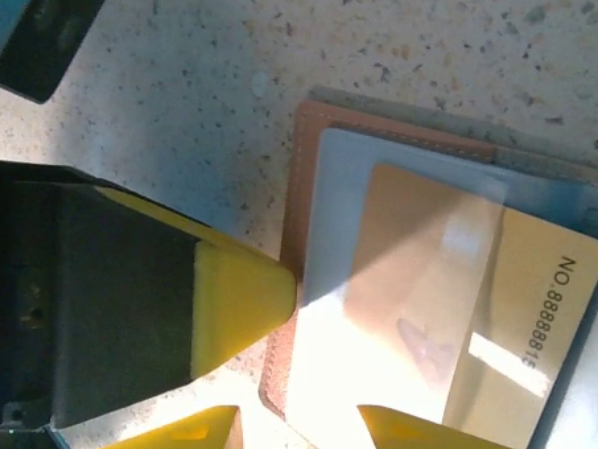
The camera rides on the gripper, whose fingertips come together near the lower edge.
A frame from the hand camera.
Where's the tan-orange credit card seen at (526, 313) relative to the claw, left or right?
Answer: Right.
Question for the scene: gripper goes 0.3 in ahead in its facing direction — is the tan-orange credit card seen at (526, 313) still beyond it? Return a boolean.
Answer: True
